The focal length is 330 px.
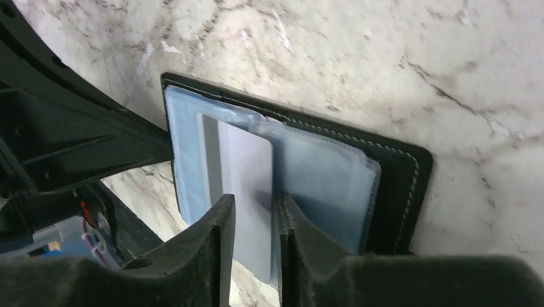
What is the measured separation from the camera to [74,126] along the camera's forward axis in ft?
0.593

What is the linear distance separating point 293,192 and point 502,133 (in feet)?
0.267

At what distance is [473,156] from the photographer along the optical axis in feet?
0.315

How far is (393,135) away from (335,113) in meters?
0.024

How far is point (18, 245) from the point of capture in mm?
363

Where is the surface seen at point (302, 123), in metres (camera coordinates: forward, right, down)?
(0.134, 0.012, -0.012)

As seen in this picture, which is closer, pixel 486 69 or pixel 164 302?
pixel 164 302

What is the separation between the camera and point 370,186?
0.386 ft

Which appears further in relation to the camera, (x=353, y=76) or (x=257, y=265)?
(x=257, y=265)

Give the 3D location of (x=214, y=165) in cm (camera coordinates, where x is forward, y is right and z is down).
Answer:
(17.8, -3.1, 0.6)

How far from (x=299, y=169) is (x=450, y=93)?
0.065 metres

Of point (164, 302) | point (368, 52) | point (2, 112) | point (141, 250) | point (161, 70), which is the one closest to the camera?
point (164, 302)

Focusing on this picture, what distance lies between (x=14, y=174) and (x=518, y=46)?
0.231m

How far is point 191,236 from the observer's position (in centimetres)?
9.3

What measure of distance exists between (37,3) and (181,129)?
26.3 centimetres

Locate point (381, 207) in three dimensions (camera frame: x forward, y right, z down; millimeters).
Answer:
(119, 40, 20)

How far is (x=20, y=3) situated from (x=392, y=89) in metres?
0.434

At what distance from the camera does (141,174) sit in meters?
0.278

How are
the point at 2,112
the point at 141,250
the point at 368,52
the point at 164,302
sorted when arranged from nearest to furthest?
the point at 164,302, the point at 368,52, the point at 2,112, the point at 141,250

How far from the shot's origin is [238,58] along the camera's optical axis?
0.151m

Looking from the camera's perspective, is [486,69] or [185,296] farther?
[486,69]

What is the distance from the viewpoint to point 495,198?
9.5 cm

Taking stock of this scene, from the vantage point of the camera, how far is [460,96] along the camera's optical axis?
0.307 ft
